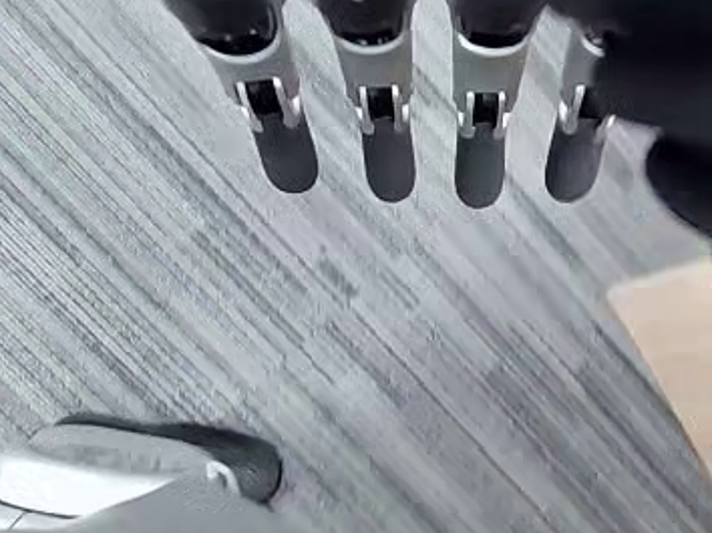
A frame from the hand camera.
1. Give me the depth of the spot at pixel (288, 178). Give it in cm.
17.3 cm.
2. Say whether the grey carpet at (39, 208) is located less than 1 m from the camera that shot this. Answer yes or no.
Yes.
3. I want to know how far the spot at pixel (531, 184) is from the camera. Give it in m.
0.662 m.
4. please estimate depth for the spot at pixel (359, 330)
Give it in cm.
60.3 cm.
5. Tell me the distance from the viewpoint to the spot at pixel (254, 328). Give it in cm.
58.9 cm.
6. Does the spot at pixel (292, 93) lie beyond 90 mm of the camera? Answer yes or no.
Yes.
